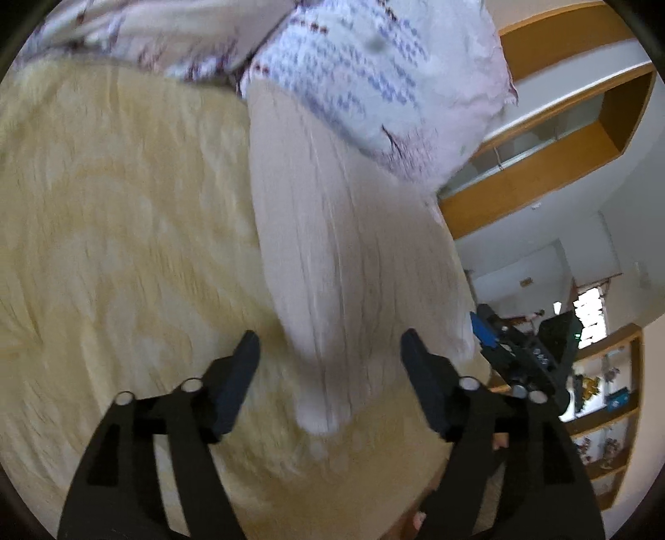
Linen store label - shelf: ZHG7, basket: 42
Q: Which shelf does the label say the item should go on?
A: The label says it should go on shelf ZHG7.
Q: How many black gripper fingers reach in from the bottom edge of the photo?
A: There are two black gripper fingers.
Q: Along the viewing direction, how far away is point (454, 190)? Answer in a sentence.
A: The camera is separated from point (454, 190) by 159.5 centimeters.
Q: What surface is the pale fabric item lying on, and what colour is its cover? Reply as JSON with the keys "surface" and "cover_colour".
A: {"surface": "bed", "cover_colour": "yellow"}
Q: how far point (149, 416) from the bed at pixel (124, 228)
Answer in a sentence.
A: The real-world distance between point (149, 416) and the bed at pixel (124, 228) is approximately 9.0 centimeters.
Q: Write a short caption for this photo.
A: Gripper open over pale striped fabric
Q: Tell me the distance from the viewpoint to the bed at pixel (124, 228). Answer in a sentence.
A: The depth of the bed at pixel (124, 228) is 9.6 centimeters.
